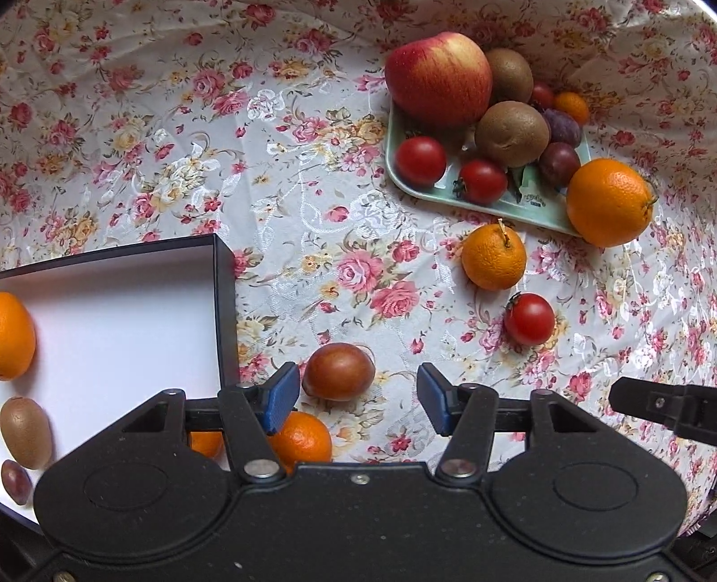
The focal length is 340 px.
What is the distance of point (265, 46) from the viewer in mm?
215

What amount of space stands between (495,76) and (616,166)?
0.361 ft

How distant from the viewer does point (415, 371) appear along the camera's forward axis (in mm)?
202

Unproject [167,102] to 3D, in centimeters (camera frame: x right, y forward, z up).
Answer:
(-16.3, 21.3, 15.9)

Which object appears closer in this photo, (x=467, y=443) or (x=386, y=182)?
(x=467, y=443)

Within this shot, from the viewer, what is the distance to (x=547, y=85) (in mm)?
228

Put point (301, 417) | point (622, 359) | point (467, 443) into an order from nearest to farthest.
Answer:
1. point (467, 443)
2. point (301, 417)
3. point (622, 359)

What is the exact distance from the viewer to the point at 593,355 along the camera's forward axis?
21.3 centimetres

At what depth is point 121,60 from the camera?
6.66 inches

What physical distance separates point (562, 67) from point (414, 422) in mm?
321

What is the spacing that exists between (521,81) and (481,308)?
0.18 meters

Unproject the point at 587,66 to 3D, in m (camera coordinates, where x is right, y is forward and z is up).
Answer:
(0.201, 0.195, 0.201)

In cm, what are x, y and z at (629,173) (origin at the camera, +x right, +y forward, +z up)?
(18.4, 16.3, 8.1)

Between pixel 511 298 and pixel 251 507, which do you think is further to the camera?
pixel 511 298

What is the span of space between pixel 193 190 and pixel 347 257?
123 millimetres

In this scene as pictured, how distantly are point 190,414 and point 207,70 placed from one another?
26.8cm

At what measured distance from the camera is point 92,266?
7.09 inches

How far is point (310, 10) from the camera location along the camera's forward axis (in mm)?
201

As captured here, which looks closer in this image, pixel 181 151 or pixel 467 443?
pixel 467 443

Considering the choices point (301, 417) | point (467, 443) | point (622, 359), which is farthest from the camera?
point (622, 359)

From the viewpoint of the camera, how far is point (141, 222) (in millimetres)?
204

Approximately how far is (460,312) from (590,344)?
0.384 ft

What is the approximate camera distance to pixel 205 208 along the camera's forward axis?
0.21 metres
